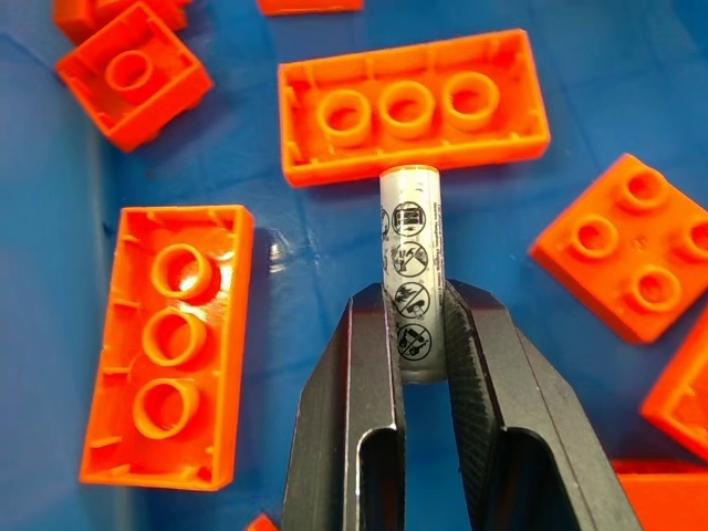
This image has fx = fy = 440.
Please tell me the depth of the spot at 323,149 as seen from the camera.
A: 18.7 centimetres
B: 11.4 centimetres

B

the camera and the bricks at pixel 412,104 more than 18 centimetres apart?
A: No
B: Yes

A

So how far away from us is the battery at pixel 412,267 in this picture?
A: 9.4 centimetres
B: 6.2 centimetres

A

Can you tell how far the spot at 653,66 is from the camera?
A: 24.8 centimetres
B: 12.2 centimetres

B

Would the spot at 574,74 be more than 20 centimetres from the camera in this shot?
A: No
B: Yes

A

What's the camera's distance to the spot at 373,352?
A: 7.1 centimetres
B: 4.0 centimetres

A

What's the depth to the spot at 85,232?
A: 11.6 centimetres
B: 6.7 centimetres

A

